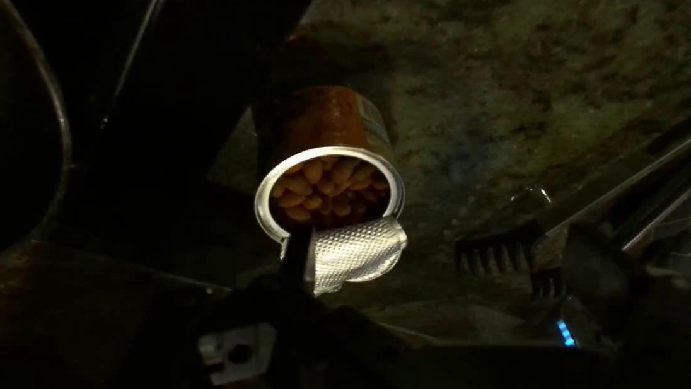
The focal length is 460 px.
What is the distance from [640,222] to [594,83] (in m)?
0.14

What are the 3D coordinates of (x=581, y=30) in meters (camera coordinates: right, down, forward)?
(0.142, -0.099, 0.276)

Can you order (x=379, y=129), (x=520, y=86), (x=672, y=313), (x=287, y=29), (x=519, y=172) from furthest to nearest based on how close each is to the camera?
(x=519, y=172) → (x=520, y=86) → (x=379, y=129) → (x=287, y=29) → (x=672, y=313)

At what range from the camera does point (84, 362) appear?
1.015 feet

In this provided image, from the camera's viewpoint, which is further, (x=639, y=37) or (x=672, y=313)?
(x=639, y=37)

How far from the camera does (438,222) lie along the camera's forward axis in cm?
38.5

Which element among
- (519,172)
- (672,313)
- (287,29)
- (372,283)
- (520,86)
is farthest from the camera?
(372,283)

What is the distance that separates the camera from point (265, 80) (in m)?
0.27

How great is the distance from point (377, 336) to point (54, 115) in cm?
13.9

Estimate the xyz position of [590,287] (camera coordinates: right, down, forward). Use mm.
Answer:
(76, 29, 142)

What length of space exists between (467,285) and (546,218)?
12.9cm

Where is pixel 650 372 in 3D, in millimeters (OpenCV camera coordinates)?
(51, 30, 77)

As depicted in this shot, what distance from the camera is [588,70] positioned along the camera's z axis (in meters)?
0.30

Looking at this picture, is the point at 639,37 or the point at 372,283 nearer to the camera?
the point at 639,37

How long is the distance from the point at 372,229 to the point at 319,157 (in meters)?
0.05

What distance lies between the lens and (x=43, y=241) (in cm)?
34.2

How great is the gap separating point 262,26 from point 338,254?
131 mm

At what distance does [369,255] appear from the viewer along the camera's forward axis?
0.27 m

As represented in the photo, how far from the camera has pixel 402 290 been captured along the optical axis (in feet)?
1.49

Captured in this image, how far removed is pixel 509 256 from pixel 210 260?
242 mm

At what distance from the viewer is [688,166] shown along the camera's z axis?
332 millimetres

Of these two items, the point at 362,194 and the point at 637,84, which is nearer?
the point at 362,194

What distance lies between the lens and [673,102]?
12.80 inches
